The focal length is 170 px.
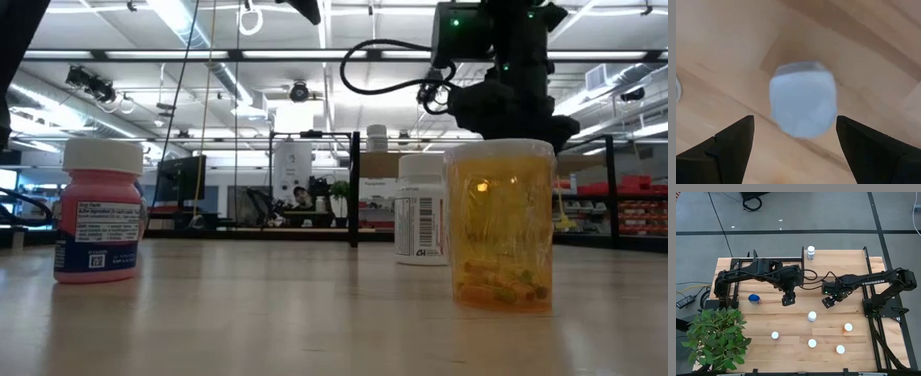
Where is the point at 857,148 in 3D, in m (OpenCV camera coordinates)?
(0.029, 0.028, 0.085)

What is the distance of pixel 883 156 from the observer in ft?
0.222

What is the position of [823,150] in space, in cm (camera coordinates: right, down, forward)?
(3.0, 7.3, 21.1)

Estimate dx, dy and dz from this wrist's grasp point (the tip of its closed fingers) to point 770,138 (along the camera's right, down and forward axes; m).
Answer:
(-0.035, 0.039, 0.095)

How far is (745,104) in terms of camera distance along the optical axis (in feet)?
0.620

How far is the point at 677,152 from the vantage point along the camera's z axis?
0.679ft

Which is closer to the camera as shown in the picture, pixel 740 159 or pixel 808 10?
pixel 740 159

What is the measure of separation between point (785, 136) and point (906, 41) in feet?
0.540

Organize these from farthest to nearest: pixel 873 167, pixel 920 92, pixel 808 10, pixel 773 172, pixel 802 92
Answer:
pixel 773 172
pixel 920 92
pixel 808 10
pixel 802 92
pixel 873 167

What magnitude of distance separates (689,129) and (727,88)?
80 mm

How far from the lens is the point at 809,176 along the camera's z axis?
224 millimetres

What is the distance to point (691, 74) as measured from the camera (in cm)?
17.6

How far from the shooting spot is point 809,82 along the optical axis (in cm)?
10.0

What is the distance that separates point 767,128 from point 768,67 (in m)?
0.075

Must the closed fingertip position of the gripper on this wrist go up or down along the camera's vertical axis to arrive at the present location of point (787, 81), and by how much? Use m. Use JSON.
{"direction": "up", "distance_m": 0.026}

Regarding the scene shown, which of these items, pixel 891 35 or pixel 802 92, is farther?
pixel 891 35

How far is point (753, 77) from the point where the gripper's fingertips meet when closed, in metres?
0.093

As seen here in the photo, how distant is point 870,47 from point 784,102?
12.1 centimetres

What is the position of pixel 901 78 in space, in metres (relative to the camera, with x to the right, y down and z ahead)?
(0.109, -0.014, 0.187)

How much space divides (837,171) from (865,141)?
166mm

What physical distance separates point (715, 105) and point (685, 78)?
4.5 centimetres

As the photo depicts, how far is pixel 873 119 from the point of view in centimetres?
20.1

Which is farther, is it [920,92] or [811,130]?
[920,92]

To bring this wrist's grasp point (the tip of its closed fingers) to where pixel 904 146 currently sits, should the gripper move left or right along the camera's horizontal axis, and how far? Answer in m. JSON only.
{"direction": "right", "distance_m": 0.043}

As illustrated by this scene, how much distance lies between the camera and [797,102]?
0.102 metres

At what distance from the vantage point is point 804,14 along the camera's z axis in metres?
0.163

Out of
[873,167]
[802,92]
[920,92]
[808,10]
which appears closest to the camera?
[873,167]
